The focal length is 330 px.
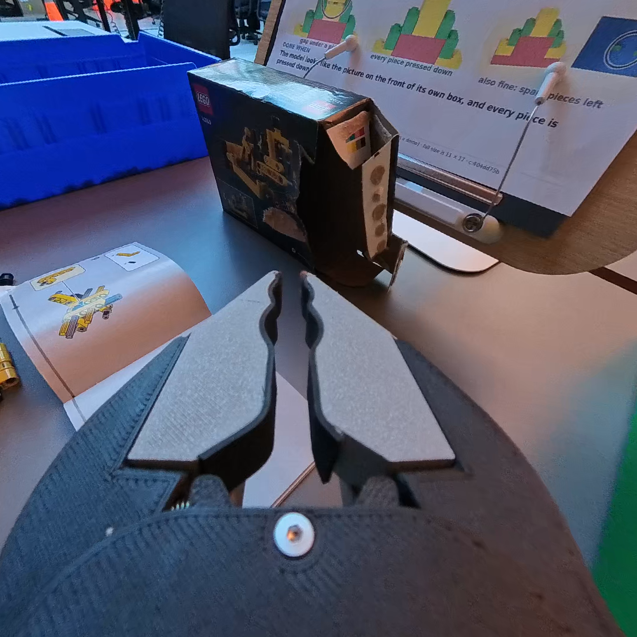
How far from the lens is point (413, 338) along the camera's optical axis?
23.9 cm

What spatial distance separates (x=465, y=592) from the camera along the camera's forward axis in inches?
1.87

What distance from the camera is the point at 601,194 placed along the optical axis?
0.193 metres

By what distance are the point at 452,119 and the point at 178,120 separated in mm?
308

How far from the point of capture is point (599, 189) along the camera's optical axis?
0.194 metres

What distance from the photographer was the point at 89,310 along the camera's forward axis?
0.622 ft

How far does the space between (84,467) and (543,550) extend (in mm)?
79

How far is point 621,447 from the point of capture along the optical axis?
200mm

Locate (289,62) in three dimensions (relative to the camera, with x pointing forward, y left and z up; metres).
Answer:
(0.289, 0.028, 0.233)

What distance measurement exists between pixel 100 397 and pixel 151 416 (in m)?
0.145

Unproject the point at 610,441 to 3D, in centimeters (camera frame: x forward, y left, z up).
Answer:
(20.2, -16.0, -6.7)

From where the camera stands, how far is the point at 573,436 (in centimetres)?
20.1

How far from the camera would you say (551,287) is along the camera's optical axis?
29.1 cm

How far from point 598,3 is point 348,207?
6.42 inches

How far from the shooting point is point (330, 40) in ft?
0.873

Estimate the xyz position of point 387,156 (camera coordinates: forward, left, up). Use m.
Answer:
(0.175, -0.035, 0.086)
